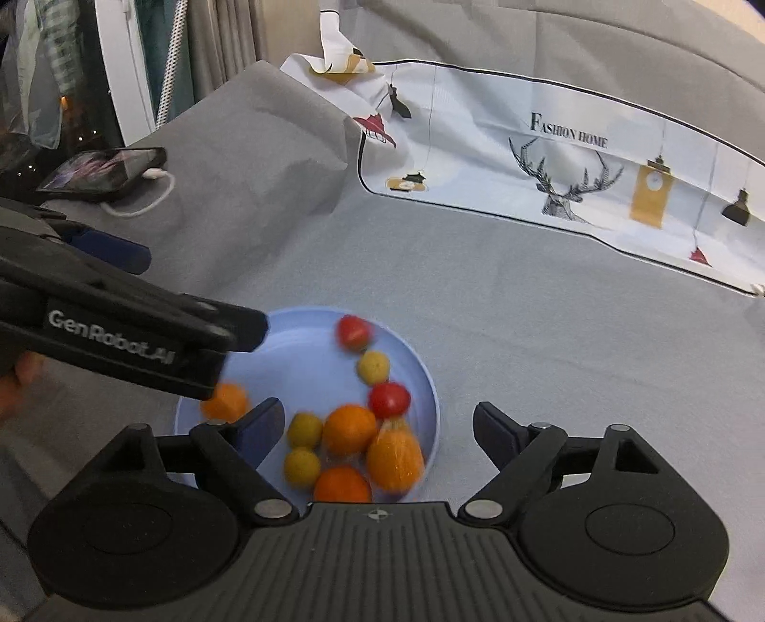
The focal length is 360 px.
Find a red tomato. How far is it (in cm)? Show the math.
Position in the image: (353, 331)
Edge pixels: (336, 328), (371, 340)
Size in the image = sqrt((371 - 336)^2 + (340 - 328)^2) = 37 px
Physical size: about 3.1 cm
Distance from the camera = focal length * physical size / size in the image = 360 * 3.1 / 37 = 30.2 cm
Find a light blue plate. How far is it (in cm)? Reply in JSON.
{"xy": [297, 354], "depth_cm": 29.2}
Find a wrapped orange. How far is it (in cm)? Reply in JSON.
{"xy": [395, 453], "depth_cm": 20.7}
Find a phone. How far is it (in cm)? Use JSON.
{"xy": [105, 172], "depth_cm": 22.5}
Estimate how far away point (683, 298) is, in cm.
33.2
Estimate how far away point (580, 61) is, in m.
0.35
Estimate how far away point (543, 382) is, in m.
0.28
